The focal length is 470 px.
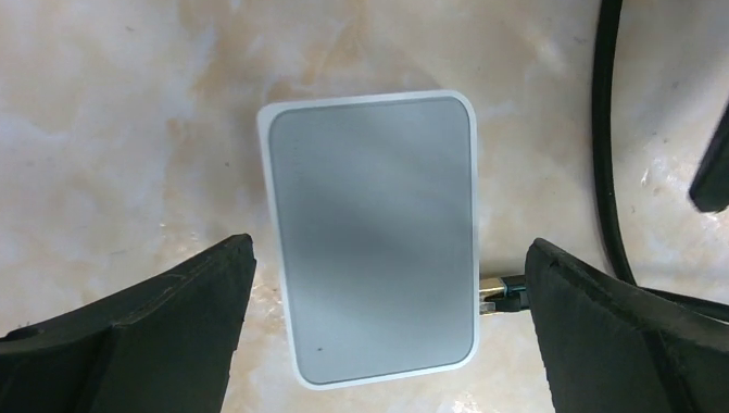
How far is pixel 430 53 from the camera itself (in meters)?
0.164

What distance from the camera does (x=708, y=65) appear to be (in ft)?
0.584

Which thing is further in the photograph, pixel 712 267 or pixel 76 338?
pixel 712 267

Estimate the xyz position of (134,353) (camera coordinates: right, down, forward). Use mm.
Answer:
(-40, 26, 84)

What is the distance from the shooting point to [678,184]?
19.2 cm

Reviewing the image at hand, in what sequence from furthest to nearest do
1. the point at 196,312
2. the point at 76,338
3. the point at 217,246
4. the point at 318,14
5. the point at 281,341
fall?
1. the point at 281,341
2. the point at 318,14
3. the point at 217,246
4. the point at 196,312
5. the point at 76,338

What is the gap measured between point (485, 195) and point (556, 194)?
0.100 feet

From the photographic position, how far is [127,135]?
0.527 ft

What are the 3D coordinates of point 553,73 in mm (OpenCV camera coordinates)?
(71, -50, 172)

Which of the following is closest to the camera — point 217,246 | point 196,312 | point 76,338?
point 76,338

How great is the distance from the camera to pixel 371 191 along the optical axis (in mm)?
153

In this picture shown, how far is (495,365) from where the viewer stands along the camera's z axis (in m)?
0.206

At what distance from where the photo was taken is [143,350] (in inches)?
3.44

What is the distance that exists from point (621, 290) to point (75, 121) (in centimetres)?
16.8

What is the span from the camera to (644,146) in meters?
0.184

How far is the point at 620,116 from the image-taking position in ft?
0.590

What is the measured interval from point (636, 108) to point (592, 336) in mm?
120

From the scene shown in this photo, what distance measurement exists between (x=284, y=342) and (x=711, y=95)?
0.200 meters

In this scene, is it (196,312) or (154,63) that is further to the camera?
(154,63)

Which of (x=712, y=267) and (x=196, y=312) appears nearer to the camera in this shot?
(x=196, y=312)

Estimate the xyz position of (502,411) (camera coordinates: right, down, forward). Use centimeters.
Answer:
(6.3, 9.3, 21.4)

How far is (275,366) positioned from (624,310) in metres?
0.142

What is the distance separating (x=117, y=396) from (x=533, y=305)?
0.109 metres
